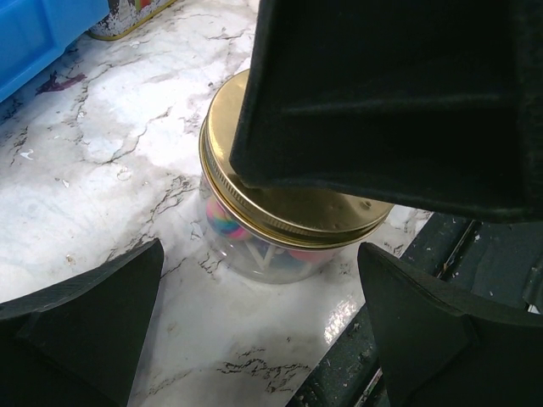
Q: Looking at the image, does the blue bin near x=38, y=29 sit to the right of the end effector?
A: no
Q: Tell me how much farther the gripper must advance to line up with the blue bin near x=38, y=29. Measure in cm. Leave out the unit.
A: 8.4
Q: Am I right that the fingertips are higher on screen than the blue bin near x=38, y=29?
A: no
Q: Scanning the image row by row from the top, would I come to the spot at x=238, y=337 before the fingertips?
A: no
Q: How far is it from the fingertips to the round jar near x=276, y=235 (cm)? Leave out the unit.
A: 3.6
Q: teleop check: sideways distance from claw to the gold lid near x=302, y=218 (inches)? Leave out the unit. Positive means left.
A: -0.6
